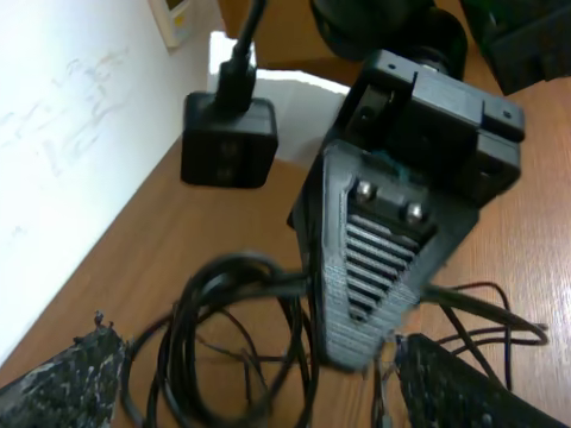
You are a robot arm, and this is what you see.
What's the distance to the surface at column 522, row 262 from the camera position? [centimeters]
39.0 cm
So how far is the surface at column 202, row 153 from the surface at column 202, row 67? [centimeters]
70.2 cm
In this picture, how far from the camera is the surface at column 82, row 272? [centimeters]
51.1 cm
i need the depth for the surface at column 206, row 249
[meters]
0.497 m
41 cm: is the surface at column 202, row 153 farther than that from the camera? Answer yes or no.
no
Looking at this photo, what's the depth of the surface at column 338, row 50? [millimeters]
205 mm
